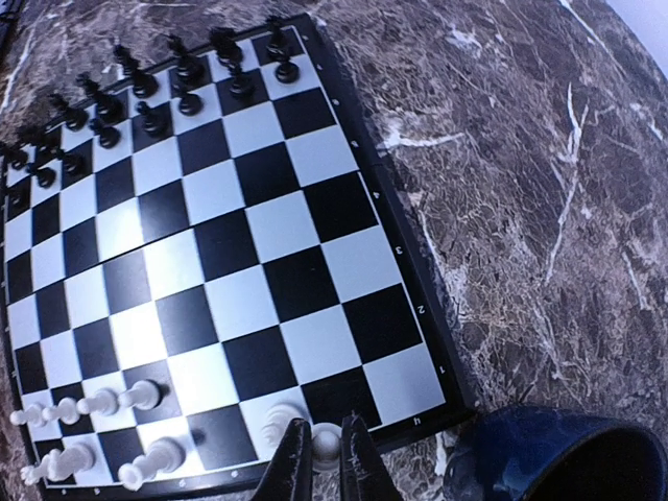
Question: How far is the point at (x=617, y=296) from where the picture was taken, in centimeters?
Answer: Estimated at 17.9 centimeters.

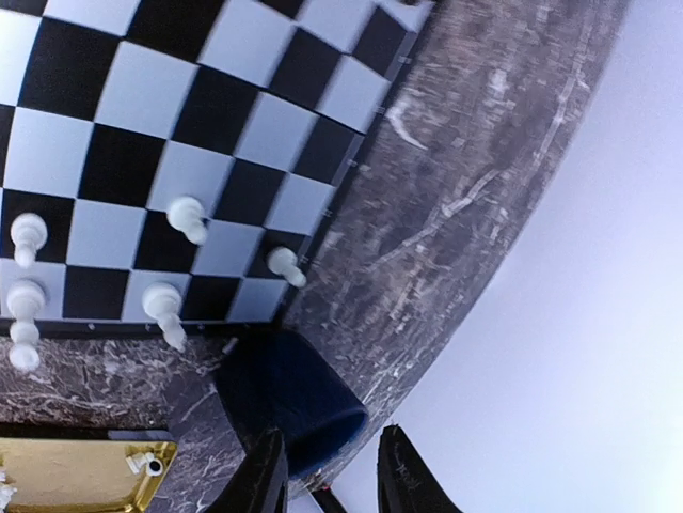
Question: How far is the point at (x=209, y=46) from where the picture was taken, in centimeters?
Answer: Estimated at 11.9 centimeters.

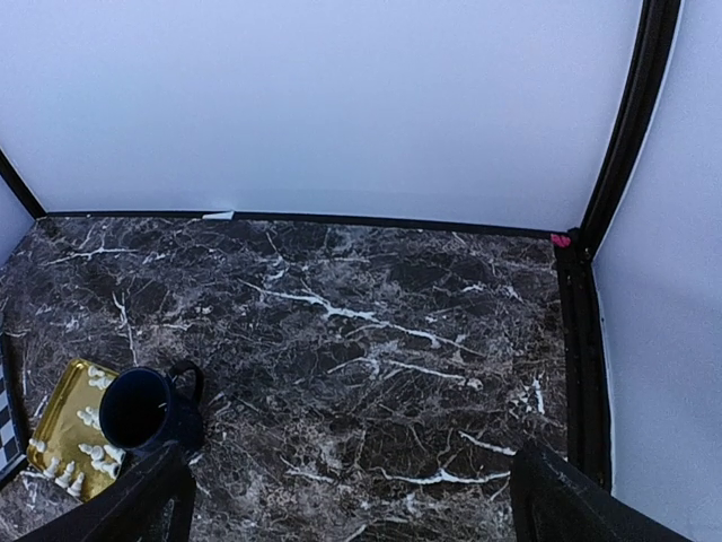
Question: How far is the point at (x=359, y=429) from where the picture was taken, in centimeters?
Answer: Estimated at 37.0 centimeters.

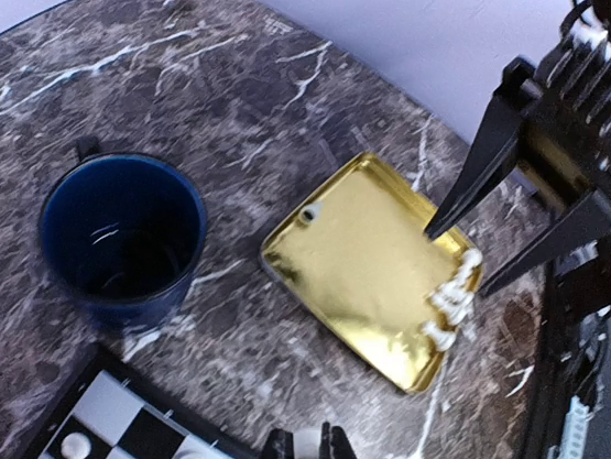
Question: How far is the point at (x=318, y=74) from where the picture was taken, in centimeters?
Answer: Estimated at 43.8 centimeters.

